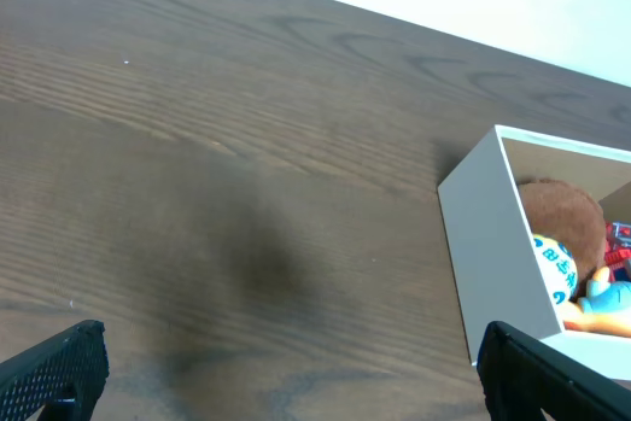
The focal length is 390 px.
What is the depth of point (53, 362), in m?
0.075
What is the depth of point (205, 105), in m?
0.422
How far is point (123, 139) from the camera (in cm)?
37.6
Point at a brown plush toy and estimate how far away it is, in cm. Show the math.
Location: (565, 215)
Opposite edges: (548, 236), (590, 197)
Size in the image = √((590 - 548)² + (236 - 197)²) = 57 px
True size ≈ 5.0 cm
Distance from the camera = focal length · true size / size in the image = 390 · 5.0 / 57 = 34.2 cm
